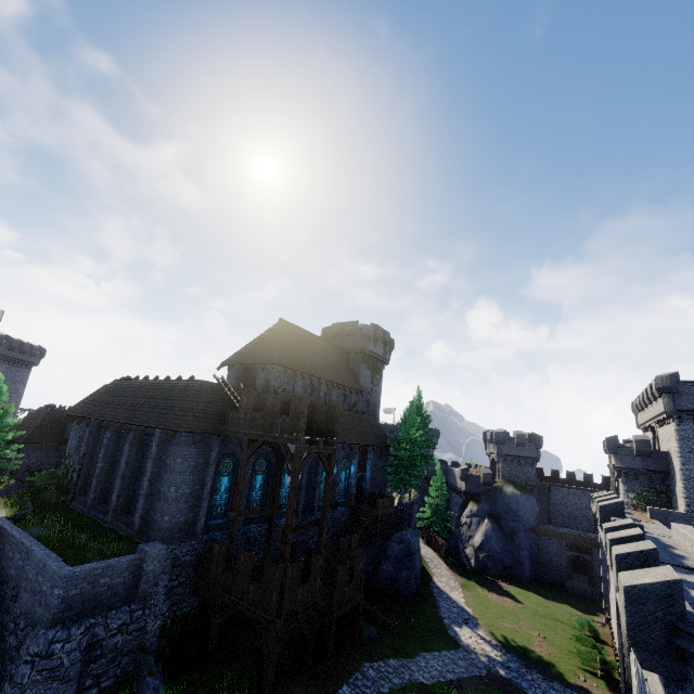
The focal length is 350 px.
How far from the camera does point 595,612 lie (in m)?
34.6

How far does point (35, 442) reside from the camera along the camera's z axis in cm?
3231

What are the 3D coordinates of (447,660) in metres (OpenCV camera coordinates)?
(6.89, 21.57, 23.84)

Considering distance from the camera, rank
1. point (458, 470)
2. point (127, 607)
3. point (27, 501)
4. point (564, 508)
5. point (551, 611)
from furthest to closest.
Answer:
1. point (458, 470)
2. point (564, 508)
3. point (551, 611)
4. point (27, 501)
5. point (127, 607)

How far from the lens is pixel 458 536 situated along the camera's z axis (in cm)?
4744

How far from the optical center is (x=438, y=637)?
2720 cm

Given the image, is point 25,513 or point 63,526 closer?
point 63,526

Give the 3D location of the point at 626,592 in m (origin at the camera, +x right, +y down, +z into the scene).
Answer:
(7.46, 6.56, 9.27)

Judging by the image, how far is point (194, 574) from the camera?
62.8ft

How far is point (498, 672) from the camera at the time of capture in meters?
23.7

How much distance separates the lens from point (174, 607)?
700 inches

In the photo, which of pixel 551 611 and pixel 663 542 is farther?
pixel 551 611

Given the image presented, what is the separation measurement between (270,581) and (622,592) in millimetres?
13886

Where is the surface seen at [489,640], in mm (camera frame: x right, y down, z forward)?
(11339, 23325, 27594)

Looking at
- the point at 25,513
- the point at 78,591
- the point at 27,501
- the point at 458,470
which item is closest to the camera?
the point at 78,591

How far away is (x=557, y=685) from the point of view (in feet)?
75.9

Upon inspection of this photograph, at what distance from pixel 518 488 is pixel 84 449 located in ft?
163

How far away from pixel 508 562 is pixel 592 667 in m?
16.8

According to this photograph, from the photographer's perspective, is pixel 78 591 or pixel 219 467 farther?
pixel 219 467

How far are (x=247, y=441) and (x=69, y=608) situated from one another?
9611 mm

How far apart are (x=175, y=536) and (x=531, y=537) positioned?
4285 cm

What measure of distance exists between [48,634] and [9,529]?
8151 millimetres

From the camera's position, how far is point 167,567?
17.7 m
